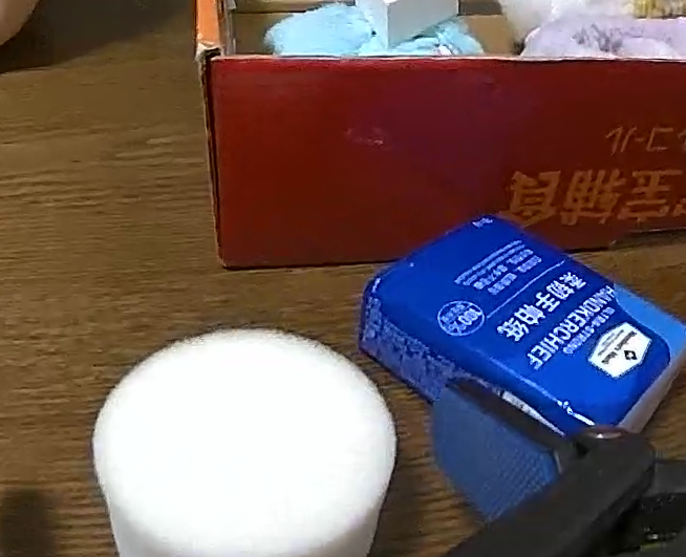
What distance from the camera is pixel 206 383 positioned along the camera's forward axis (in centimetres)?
15.9

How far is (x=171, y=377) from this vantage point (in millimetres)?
160

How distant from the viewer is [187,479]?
0.141 metres

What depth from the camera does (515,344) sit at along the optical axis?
0.594 feet

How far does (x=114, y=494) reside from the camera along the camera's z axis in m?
0.139

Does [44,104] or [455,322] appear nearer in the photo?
[455,322]

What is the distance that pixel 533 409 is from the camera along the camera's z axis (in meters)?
0.173

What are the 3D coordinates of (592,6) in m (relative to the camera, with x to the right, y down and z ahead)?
(0.119, -0.120, 0.334)

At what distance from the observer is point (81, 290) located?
22.6cm

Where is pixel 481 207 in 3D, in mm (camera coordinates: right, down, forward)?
(42, -21, 234)

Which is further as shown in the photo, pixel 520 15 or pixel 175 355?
pixel 520 15

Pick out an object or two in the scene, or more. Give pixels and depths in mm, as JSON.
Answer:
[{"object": "sponge", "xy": [244, 458], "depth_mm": 146}, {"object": "table", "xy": [1, 249], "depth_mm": 239}, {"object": "tissue pack", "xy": [526, 333], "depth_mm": 183}]

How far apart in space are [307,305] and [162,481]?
9.5 cm

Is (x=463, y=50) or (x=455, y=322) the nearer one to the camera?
(x=455, y=322)

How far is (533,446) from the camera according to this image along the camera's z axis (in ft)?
0.368

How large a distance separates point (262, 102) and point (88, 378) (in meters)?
0.086

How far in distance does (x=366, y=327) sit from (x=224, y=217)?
0.177ft

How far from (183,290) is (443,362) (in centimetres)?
8.5
